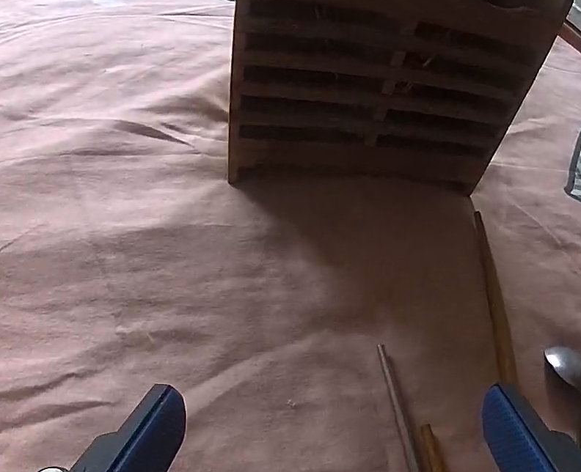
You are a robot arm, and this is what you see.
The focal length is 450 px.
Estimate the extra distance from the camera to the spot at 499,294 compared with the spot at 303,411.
4.5 cm
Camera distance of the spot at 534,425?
8.4 cm
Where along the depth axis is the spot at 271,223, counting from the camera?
20.7 cm
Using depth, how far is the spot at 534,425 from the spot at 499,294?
12.0 cm
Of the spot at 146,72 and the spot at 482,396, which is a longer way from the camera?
The spot at 146,72
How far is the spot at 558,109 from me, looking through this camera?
35.1 cm
